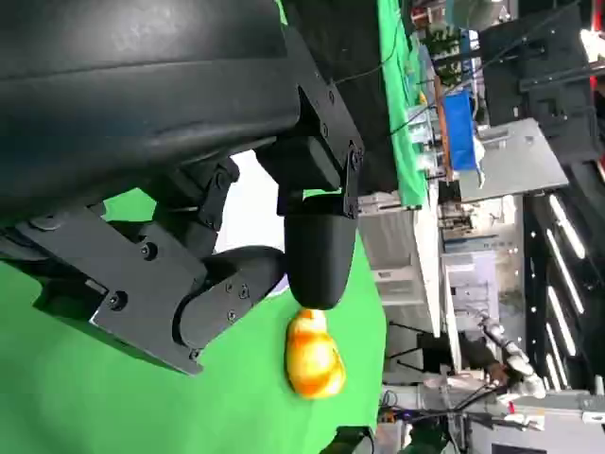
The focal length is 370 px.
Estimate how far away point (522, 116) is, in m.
2.179
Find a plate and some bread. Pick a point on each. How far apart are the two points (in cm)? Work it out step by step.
Plate: at (248, 203), depth ~ 35.8 cm
Bread: at (315, 355), depth ~ 38.5 cm
Offset across the image ~ 16.8 cm
Depth offset = 38.5 - 35.8 = 2.7 cm
Straight-line distance = sqrt(offset across the image**2 + depth offset**2) = sqrt(16.8**2 + 2.7**2) = 17.0 cm
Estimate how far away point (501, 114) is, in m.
2.249
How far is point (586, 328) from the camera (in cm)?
448.7
